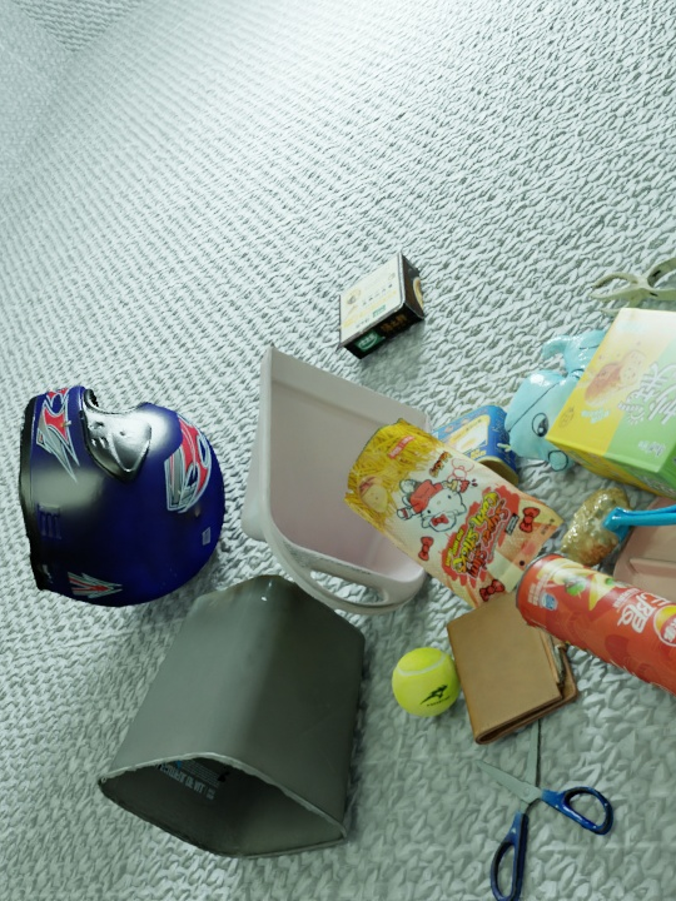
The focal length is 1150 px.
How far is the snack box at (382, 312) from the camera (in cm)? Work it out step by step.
Endpoints: (340, 334), (419, 280)
Real size ≈ 12.6 cm
Apparent size = √((419 − 340)² + (334 − 280)²) = 96 px
Distance from the camera = focal length × real size ÷ apparent size = 1150 × 12.6 ÷ 96 = 150.9 cm
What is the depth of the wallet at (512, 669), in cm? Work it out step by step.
Endpoints: (478, 606), (533, 722)
Real size ≈ 11.9 cm
Apparent size = √((533 − 478)² + (722 − 606)²) = 128 px
Distance from the camera = focal length × real size ÷ apparent size = 1150 × 11.9 ÷ 128 = 106.9 cm
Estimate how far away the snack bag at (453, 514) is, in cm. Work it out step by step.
Endpoints: (362, 450), (527, 567)
Real size ≈ 20.5 cm
Apparent size = √((527 − 362)² + (567 − 450)²) = 202 px
Distance from the camera = focal length × real size ÷ apparent size = 1150 × 20.5 ÷ 202 = 116.7 cm
